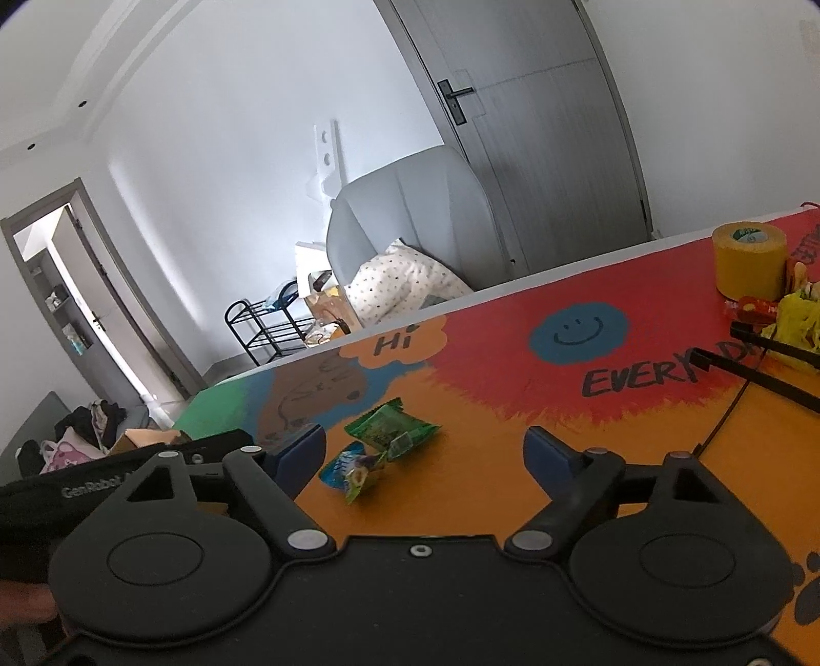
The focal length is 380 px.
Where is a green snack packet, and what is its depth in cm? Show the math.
Position in the image: (391, 431)
Edge pixels: (377, 450), (403, 412)
Span in the image = sqrt((403 - 377)^2 + (450 - 412)^2) = 46 px
Physical span: about 3.6 cm
Distance from the camera = focal length * physical span / span in the image = 380 * 3.6 / 46 = 29.7 cm
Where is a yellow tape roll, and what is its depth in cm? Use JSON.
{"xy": [741, 244], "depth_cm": 23.3}
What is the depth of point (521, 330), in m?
0.371
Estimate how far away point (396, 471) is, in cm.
28.7
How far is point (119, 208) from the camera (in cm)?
210.2
